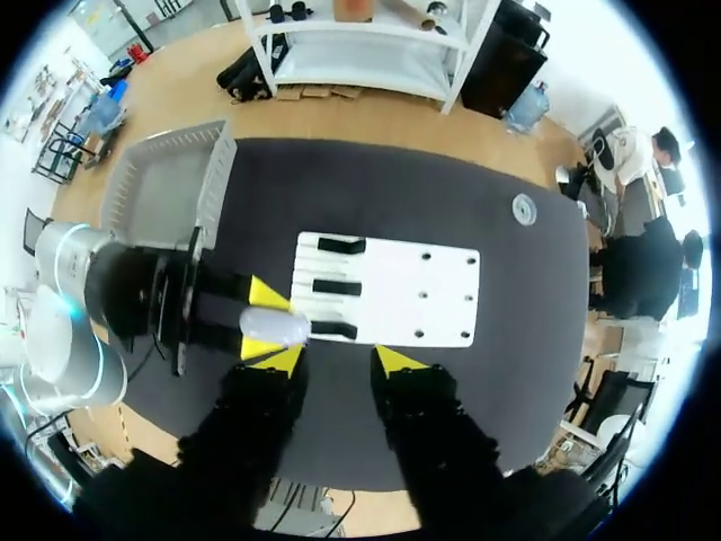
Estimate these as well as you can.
depth separation the surface at <420, 195> to the surface at <488, 136> = 32.6 in
the surface at <441, 85> depth beyond the surface at <382, 282> = 29.2 in
the grey box at <170, 186> camera distance = 15.6 in
depth of the surface at <159, 179> = 15.7 in
camera-to-surface at <349, 78> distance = 43.6 in
the surface at <446, 308> depth value = 13.6 in
